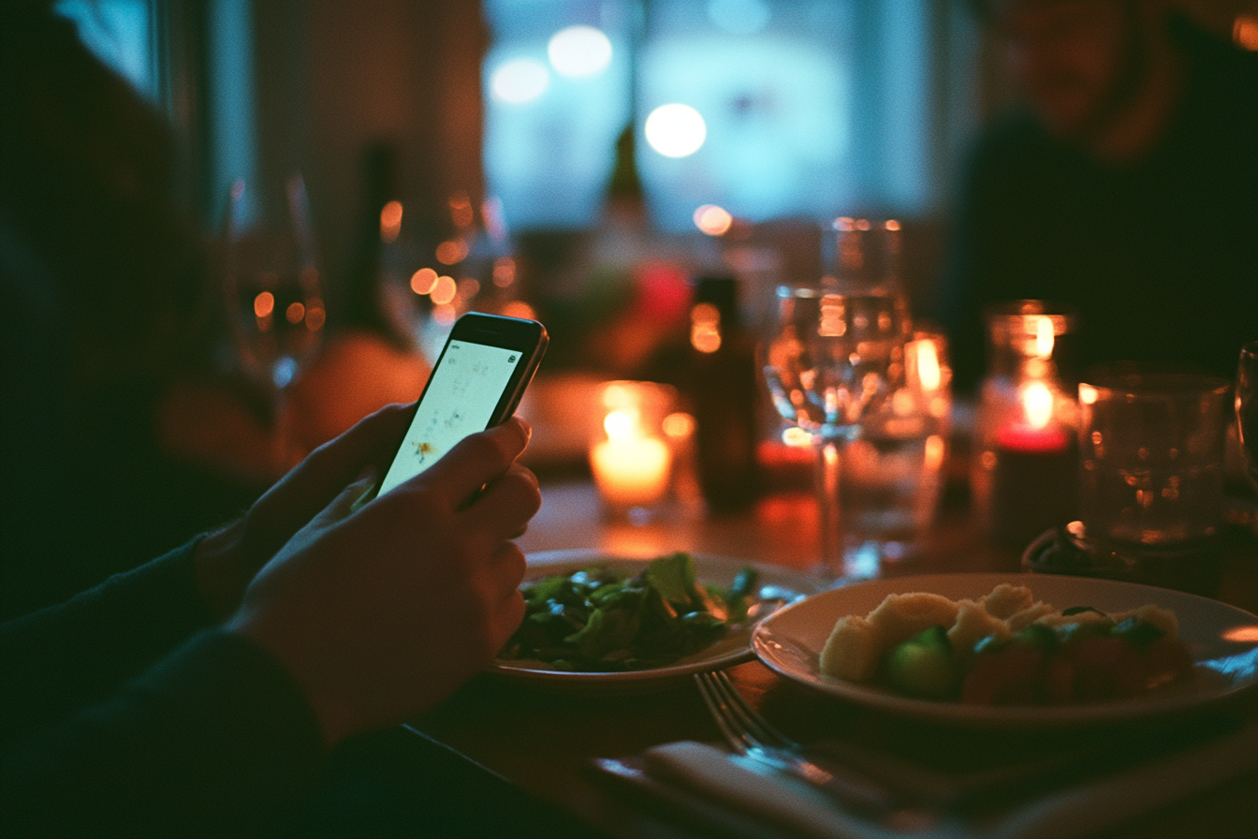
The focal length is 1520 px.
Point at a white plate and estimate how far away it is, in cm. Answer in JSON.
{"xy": [633, 566], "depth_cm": 93.7}
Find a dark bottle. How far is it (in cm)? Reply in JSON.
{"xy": [724, 395], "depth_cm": 124.4}
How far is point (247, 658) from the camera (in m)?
0.69
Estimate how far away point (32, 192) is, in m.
1.45
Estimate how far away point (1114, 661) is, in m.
0.69
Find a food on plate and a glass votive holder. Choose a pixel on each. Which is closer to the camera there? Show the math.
Food on plate: pixel (1006, 649), depth ≈ 70.1 cm
Glass votive holder: pixel (1026, 424), depth ≈ 111.0 cm
Depths: 70.1 < 111.0
Closer: food on plate
